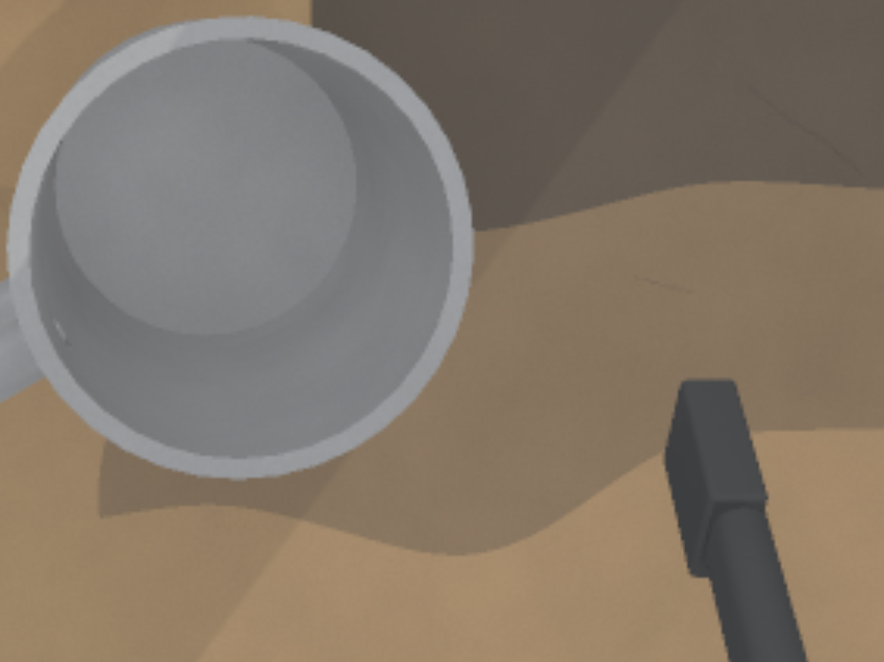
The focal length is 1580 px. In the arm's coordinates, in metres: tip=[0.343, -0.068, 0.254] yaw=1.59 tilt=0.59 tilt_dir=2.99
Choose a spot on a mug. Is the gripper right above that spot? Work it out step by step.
Mug: pixel (210, 257)
Where the gripper would land: (157, 222)
Offset right in the picture ≈ 0.011 m
Offset up in the picture ≈ -0.007 m
Picture right, in the arm's axes = (cos(yaw), sin(yaw)) = (cos(1.59), sin(1.59)) = (-0.019, 1.000)
Picture up, in the arm's axes = (-sin(yaw), cos(yaw)) = (-1.000, -0.019)
Move = offset right × picture right + offset up × picture up = 0.011 × (-0.019, 1.000) + (-0.007) × (-1.000, -0.019) = (0.007, 0.011) m
New position = tip + move = (0.343, -0.068) + (0.007, 0.011) = (0.350, -0.057) m
Distance to move = √(0.007² + 0.011²) = 0.013 m
Lined up (within 0.02 m)? 0.013 < 0.02, so yes
